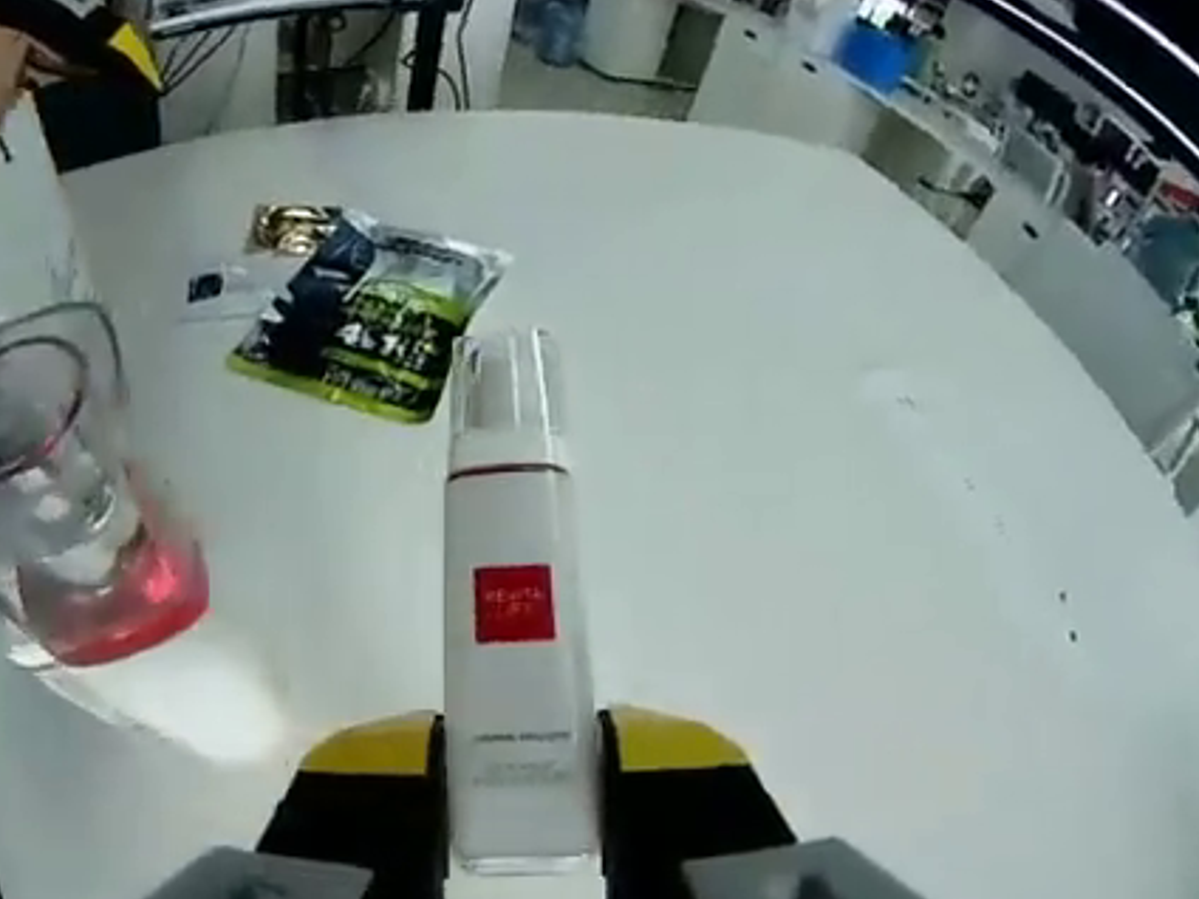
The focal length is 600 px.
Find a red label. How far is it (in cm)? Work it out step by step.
Pixel: (513, 623)
Opposite edges: (514, 563), (514, 643)
Apparent size = 643 - 563 = 80 px
Real size ≈ 1.5 cm
Distance = focal length × real size / apparent size = 600 × 1.5 / 80 = 11.2 cm
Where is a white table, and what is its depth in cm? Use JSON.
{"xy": [821, 422], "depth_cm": 34.7}
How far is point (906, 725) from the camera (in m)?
0.23
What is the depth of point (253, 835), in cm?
15.5
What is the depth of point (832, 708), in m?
0.23
